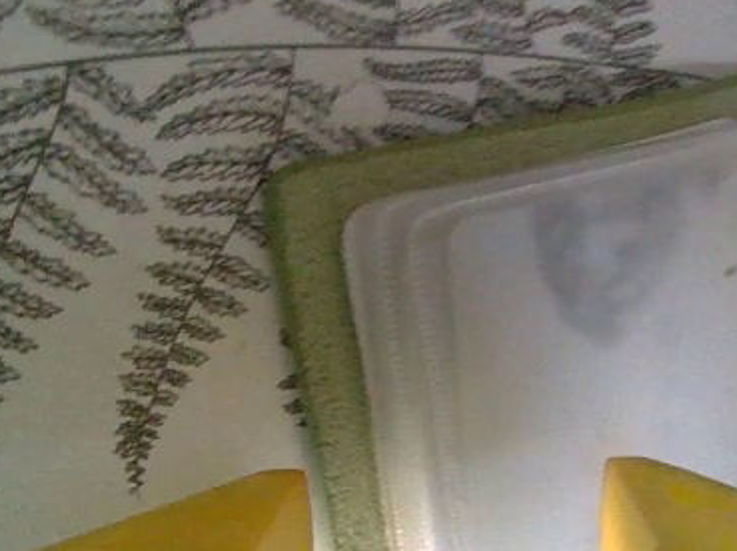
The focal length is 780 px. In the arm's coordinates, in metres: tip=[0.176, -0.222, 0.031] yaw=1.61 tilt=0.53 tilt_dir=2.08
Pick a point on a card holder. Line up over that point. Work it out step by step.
Card holder: at (320, 376)
Going straight down, the gripper lands at: (425, 468)
Error right in the image ≈ -0.011 m
Error up in the image ≈ 0.012 m
Image right, in the arm's axes = (cos(yaw), sin(yaw)) = (cos(1.61), sin(1.61)) = (-0.039, 0.999)
Image up, in the arm's axes = (-sin(yaw), cos(yaw)) = (-0.999, -0.039)
Move = error right × image right + error up × image up = -0.011 × (-0.039, 0.999) + 0.012 × (-0.999, -0.039) = (-0.012, -0.011) m
Goal = tip + move = (0.176, -0.222) + (-0.012, -0.011) = (0.164, -0.233) m
Distance to move = √((-0.012)² + (-0.011)²) = 0.016 m
Lined up to begin with (within 0.02 m)? 0.016 < 0.02, so yes
